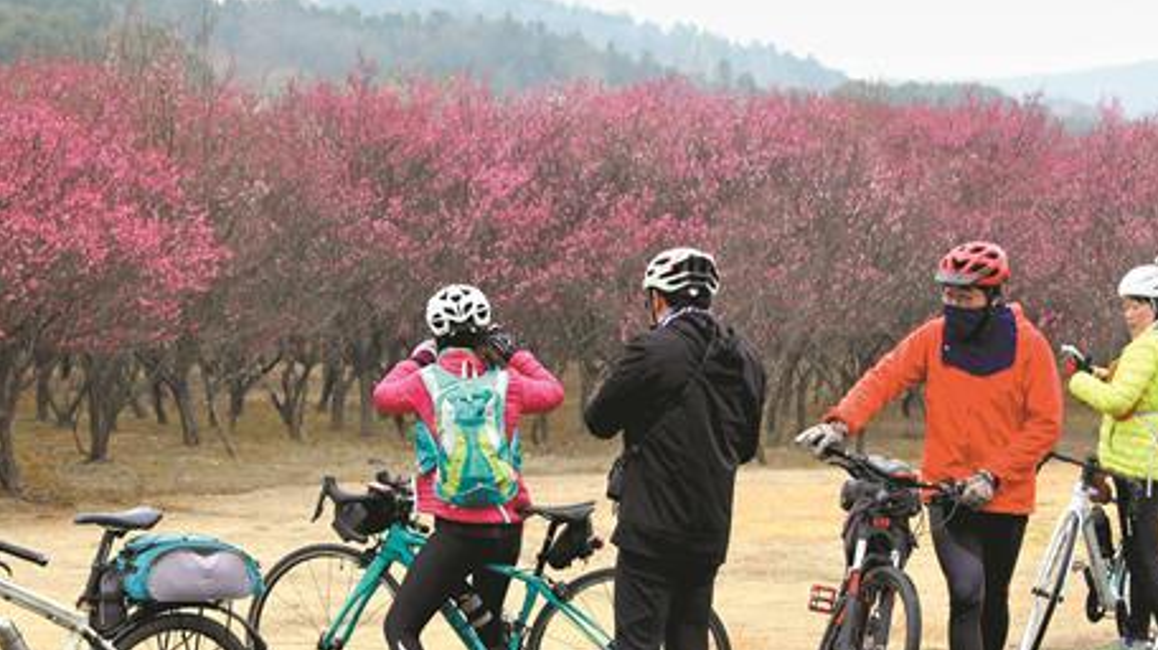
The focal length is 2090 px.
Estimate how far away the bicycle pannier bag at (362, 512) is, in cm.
863.3
